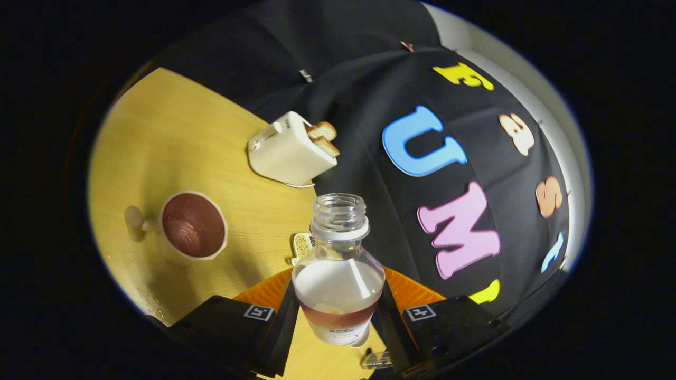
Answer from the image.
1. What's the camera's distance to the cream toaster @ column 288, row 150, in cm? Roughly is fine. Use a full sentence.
The estimated depth of the cream toaster @ column 288, row 150 from the camera is 34 cm.
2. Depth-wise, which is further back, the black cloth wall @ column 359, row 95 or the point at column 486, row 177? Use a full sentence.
Of the black cloth wall @ column 359, row 95 and the point at column 486, row 177, the one sitting further away is the black cloth wall @ column 359, row 95.
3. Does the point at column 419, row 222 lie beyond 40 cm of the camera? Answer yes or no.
yes
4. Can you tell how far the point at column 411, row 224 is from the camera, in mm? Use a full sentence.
Relative to the camera, the point at column 411, row 224 sits at a depth of 576 mm.
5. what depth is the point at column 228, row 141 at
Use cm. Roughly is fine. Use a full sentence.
In camera coordinates, the point at column 228, row 141 has a depth of 33 cm.
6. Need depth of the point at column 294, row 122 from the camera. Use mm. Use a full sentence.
The point at column 294, row 122 has a depth from the camera of 342 mm.
